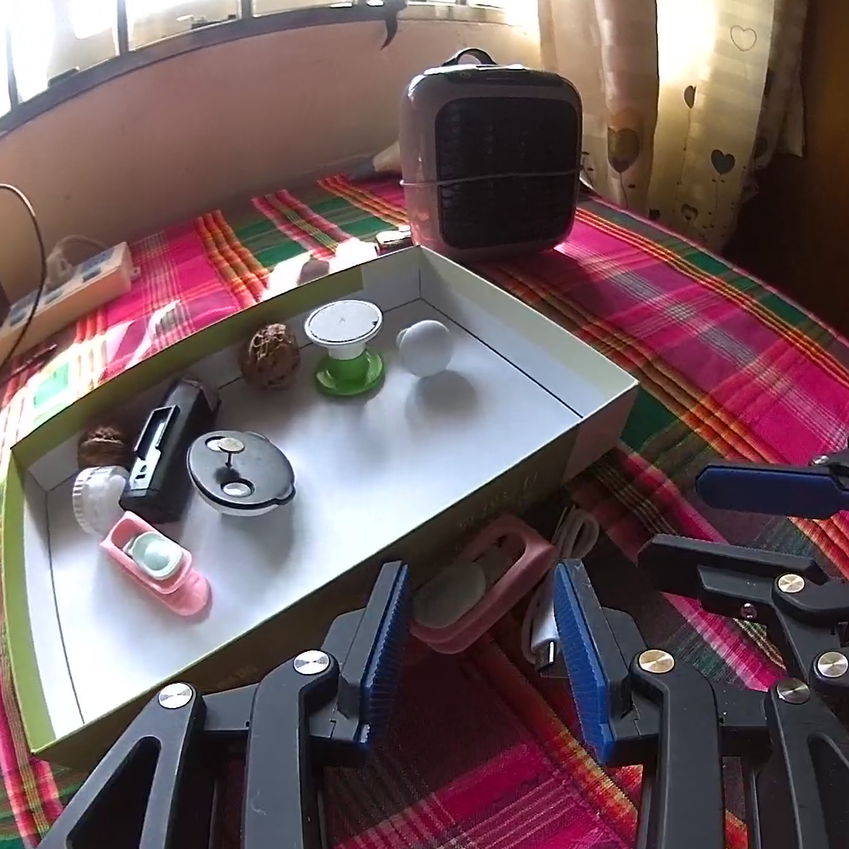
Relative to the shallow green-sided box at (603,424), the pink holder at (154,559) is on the left in the image.
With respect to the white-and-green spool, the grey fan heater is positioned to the right in the frame.
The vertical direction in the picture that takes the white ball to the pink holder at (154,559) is down.
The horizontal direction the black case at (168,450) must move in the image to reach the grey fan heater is right.
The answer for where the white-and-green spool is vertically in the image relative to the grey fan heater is down.
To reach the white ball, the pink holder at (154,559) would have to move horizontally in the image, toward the right.
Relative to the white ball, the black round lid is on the left in the image.
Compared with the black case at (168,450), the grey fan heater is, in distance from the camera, farther.
